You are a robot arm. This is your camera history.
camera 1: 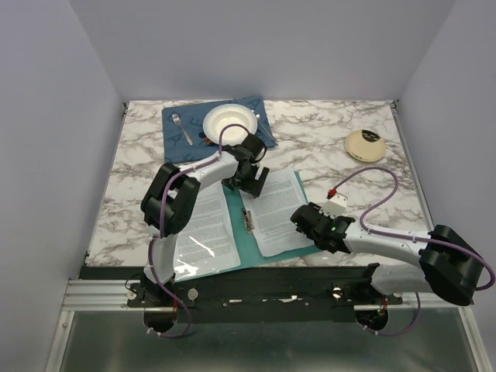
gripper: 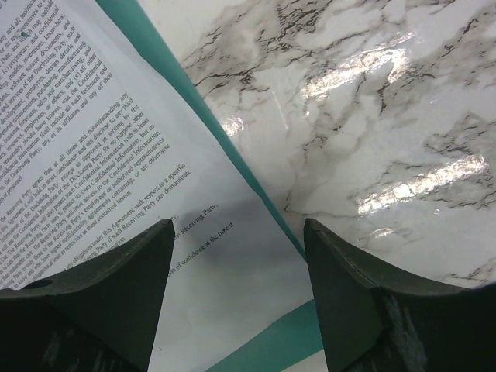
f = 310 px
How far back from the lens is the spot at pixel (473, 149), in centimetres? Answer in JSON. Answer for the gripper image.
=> {"value_cm": 13.5}
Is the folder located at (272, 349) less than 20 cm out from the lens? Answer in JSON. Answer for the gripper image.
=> {"value": true}
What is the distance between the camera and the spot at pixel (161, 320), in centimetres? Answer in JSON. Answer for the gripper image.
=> {"value_cm": 17.9}
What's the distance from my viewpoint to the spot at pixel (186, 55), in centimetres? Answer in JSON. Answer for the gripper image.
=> {"value_cm": 15.1}
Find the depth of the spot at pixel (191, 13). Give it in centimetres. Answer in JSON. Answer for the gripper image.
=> {"value_cm": 14.7}
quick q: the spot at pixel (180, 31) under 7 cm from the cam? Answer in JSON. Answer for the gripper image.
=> {"value": false}
